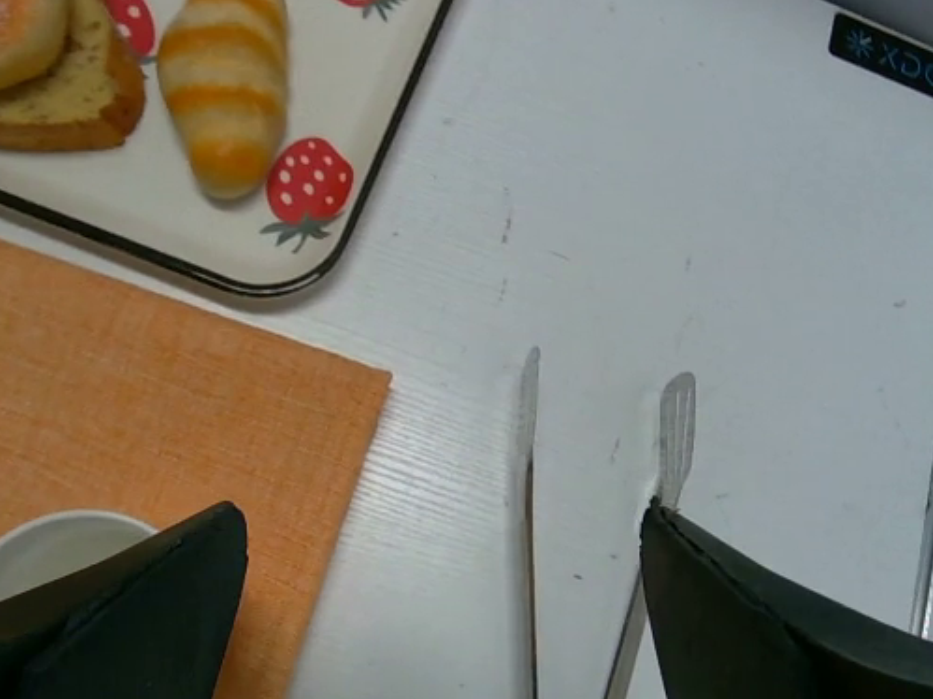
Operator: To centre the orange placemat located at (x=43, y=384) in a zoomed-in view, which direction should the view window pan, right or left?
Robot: left
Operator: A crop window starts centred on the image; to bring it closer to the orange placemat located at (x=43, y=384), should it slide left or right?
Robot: left
